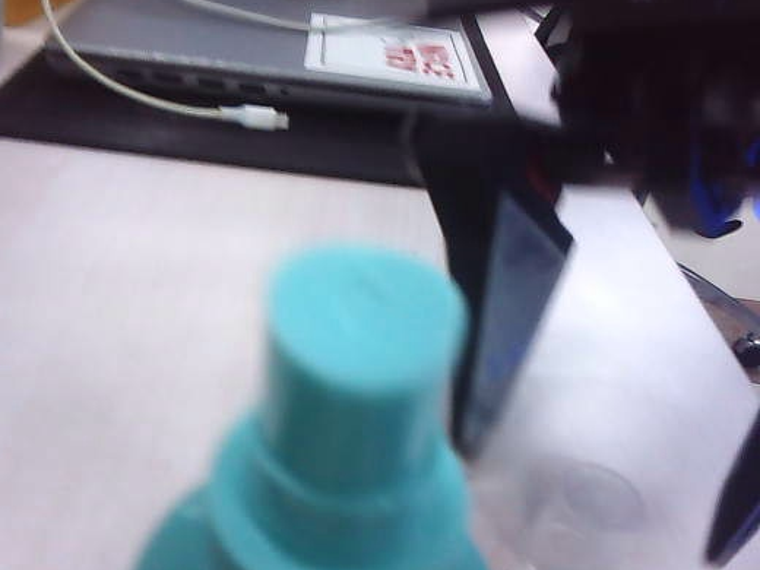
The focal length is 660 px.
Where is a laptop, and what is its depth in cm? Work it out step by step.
Pixel: (161, 43)
Edges: (76, 50), (474, 50)
Apparent size = 474 − 76 = 398 px
Real size ≈ 20.6 cm
Depth = focal length × real size ÷ apparent size = 660 × 20.6 ÷ 398 = 34.2 cm
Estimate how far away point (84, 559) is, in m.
0.152
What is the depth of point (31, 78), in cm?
33.3
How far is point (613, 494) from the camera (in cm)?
17.7
